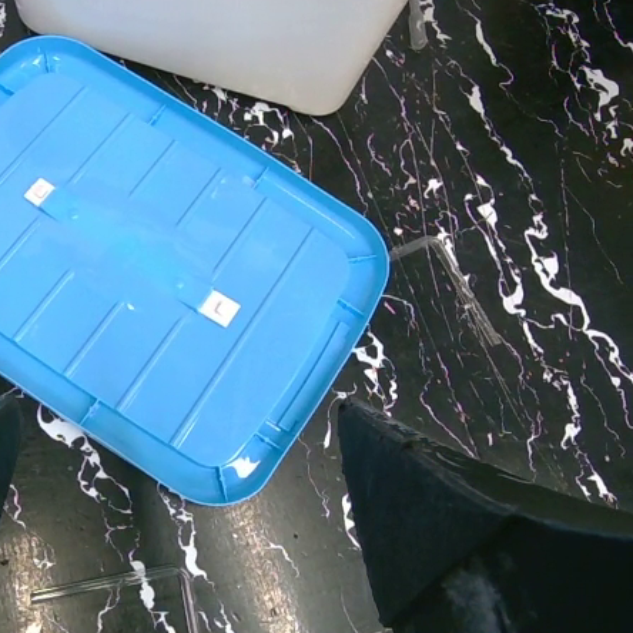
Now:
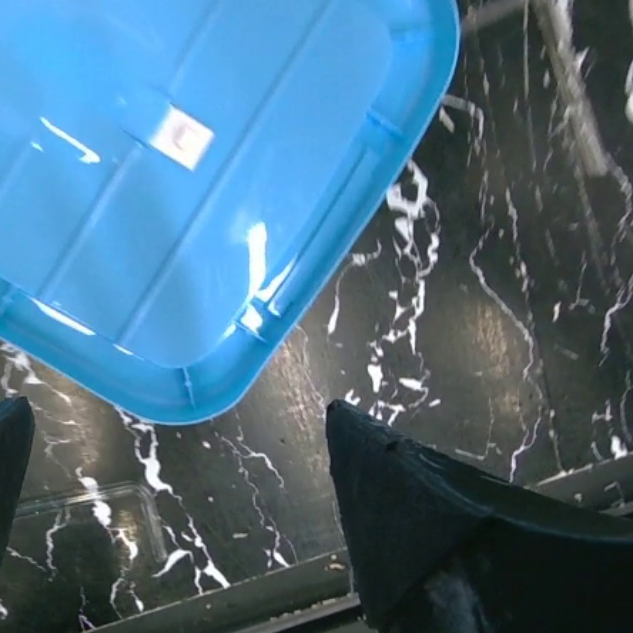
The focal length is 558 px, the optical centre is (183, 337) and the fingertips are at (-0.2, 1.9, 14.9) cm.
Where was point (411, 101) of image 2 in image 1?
[365, 295]
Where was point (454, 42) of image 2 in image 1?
[386, 264]
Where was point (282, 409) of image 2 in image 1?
[294, 510]
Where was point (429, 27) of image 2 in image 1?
[370, 256]
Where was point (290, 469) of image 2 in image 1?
[303, 561]
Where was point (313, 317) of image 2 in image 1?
[311, 436]
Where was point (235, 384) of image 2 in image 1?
[258, 478]
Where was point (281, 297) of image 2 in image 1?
[288, 417]
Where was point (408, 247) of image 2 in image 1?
[375, 388]
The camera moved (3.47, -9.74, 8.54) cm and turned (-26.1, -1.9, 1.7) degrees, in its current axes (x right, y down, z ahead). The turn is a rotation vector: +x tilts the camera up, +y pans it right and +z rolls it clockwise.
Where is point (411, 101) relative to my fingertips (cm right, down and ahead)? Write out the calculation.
Same point in image 1: (365, 295)
Lens distortion: small
Corrected for the turn = (365, 295) rotated by (26.1, 1.9, -1.7) degrees = (411, 0)
Shift in y = 0 - 101 = -101 px
Pixels from centre = 0 - 337 = -337 px
Depth = (focal length * move down - pixels from centre * move ahead) / shift = (558 * (-9.74) - (-337) * 8.54) / (-101) = (-5434.92 - (-2877.98)) / (-101) = -2556.94 / (-101) = 25.3 cm
Right of the camera: about 10.4 cm
Down from the camera: about -10.8 cm
From the fingertips = (right, down, depth) - fingertips = (10.4, -10.8, 25.3) - (-0.2, 1.9, 14.9) = (10.6, -12.7, 10.4) cm
Between the fingers? no
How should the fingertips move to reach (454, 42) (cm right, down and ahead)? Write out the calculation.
Same point in image 1: (386, 264)
Lens distortion: small
Corrected for the turn = (386, 264) rotated by (26.1, 1.9, -1.7) degrees = (442, -45)
Shift in y = -45 - 42 = -87 px
Pixels from centre = -45 - 337 = -382 px
Depth = (focal length * move down - pixels from centre * move ahead) / shift = (558 * (-9.74) - (-382) * 8.54) / (-87) = (-5434.92 - (-3262.28)) / (-87) = -2172.64 / (-87) = 25.0 cm
Right of the camera: about 12.3 cm
Down from the camera: about -13.5 cm
From the fingertips = (right, down, depth) - fingertips = (12.3, -13.5, 25.0) - (-0.2, 1.9, 14.9) = (12.5, -15.4, 10.1) cm
Between the fingers? no
